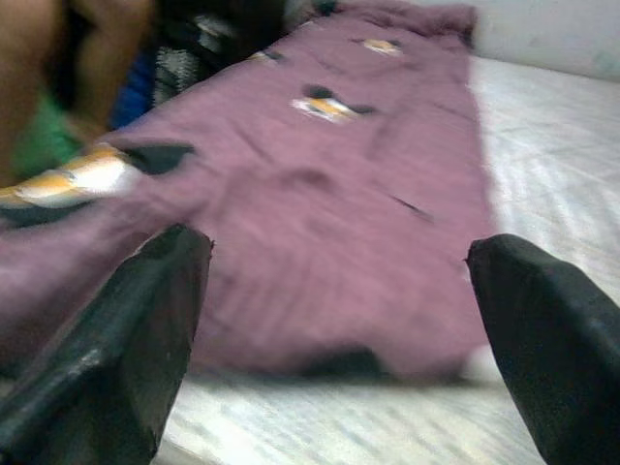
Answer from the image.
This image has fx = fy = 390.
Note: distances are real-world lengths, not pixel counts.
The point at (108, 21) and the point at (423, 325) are 36.3 in apart.
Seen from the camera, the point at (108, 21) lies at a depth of 33.5 in.
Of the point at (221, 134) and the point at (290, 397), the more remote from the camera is the point at (221, 134).
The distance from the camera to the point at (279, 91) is 26.6 in.
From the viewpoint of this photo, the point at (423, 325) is 10.8 in away.
